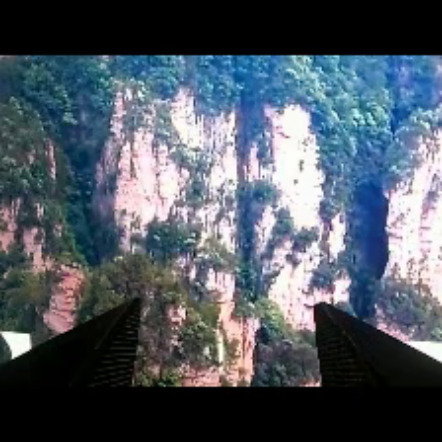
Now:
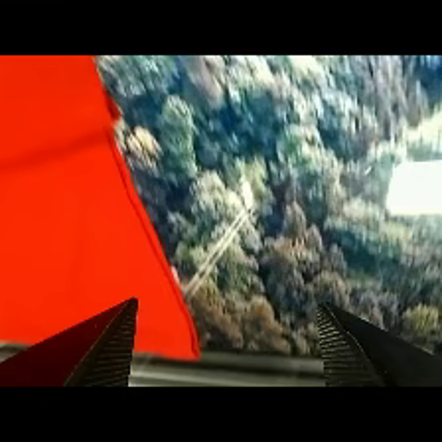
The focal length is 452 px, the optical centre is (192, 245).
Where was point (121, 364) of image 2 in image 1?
on the gripper
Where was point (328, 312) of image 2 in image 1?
on the gripper
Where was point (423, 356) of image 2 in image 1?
on the gripper
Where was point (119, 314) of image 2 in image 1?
on the gripper
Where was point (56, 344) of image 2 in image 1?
on the gripper
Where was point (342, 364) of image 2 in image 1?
on the gripper
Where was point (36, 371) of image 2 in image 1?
on the gripper
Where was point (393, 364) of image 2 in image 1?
on the gripper
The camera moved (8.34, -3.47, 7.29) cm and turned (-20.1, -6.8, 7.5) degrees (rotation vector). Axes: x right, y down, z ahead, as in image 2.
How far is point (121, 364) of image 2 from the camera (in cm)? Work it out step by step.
Match in image 1: it moves with the camera, so can't triangulate
Depth: about 15.0 cm
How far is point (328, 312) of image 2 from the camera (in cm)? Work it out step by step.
Match in image 1: it moves with the camera, so can't triangulate
Depth: about 15.4 cm
